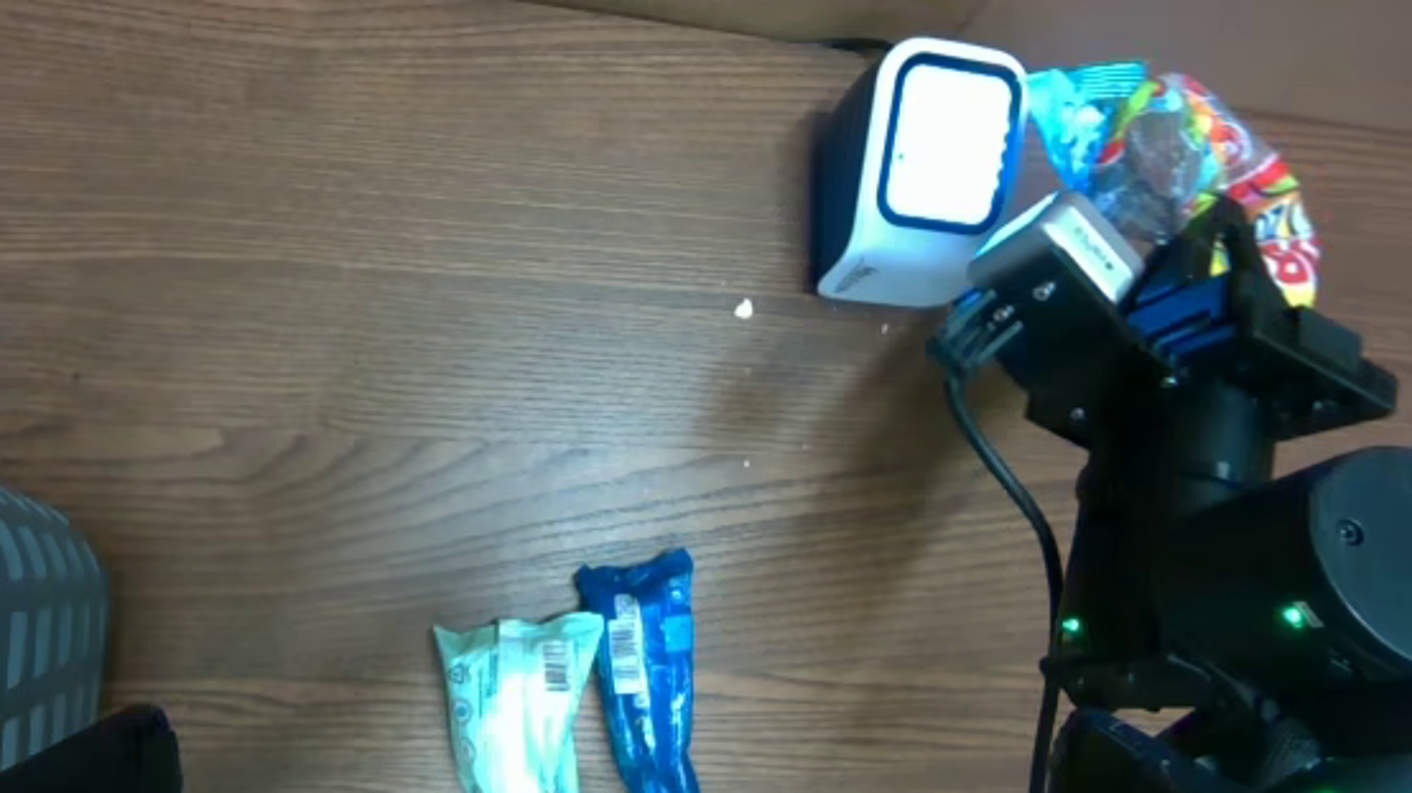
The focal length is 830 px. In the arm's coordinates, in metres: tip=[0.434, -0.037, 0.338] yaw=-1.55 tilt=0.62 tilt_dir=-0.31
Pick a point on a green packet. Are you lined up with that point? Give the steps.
Green packet: at (516, 664)
Going straight down, the gripper lands at: (450, 606)
Gap right in the picture ≈ 0.030 m
Gap up in the picture ≈ -0.026 m
Picture right, in the arm's axes = (cos(yaw), sin(yaw)) = (cos(-1.55), sin(-1.55)) = (0.021, -1.000)
Picture up, in the arm's axes = (-sin(yaw), cos(yaw)) = (1.000, 0.021)
Move = gap right * picture right + gap up * picture up = 0.030 * (0.021, -1.000) + (-0.026) * (1.000, 0.021) = (-0.025, -0.031) m
Target = tip + move = (0.434, -0.037) + (-0.025, -0.031) = (0.409, -0.068) m
Length of the move = sqrt((-0.025)^2 + (-0.031)^2) = 0.040 m
Lined up (within 0.02 m)? 0.040 >= 0.02, so no
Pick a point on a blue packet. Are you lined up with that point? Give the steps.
Blue packet: at (635, 595)
Going straight down, the gripper lands at: (450, 606)
Gap right in the picture ≈ 0.092 m
Gap up in the picture ≈ 0.007 m
Picture right, in the arm's axes = (cos(yaw), sin(yaw)) = (cos(-1.55), sin(-1.55)) = (0.021, -1.000)
Picture up, in the arm's axes = (-sin(yaw), cos(yaw)) = (1.000, 0.021)
Move = gap right * picture right + gap up * picture up = 0.092 * (0.021, -1.000) + 0.007 * (1.000, 0.021) = (0.009, -0.092) m
Target = tip + move = (0.434, -0.037) + (0.009, -0.092) = (0.443, -0.129) m
Length of the move = sqrt(0.009^2 + (-0.092)^2) = 0.092 m
Lined up (within 0.02 m)? 0.092 >= 0.02, so no
